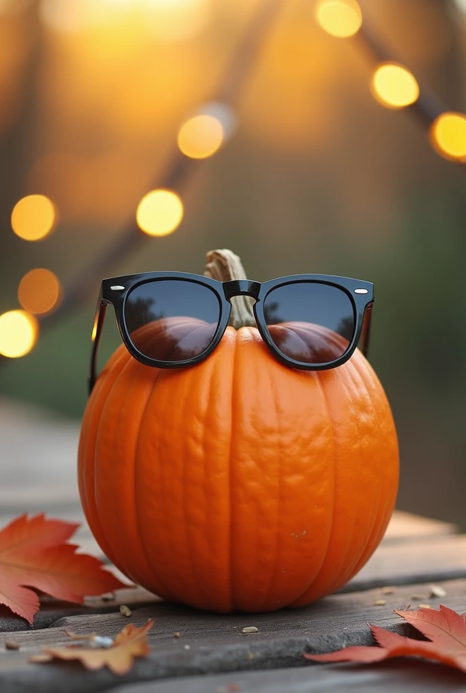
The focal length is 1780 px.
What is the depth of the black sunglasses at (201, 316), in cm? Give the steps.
Endpoints: (91, 334), (371, 309)
Physical size ≈ 13.0 cm
Apparent size = √((371 - 91)² + (334 - 309)²) = 281 px
Depth = focal length · physical size / apparent size = 1780 · 13.0 / 281 = 82.3 cm
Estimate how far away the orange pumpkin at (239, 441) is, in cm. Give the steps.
Endpoints: (239, 276), (239, 611)
Physical size ≈ 15.3 cm
Apparent size = 611 - 276 = 335 px
Depth = focal length · physical size / apparent size = 1780 · 15.3 / 335 = 81.3 cm
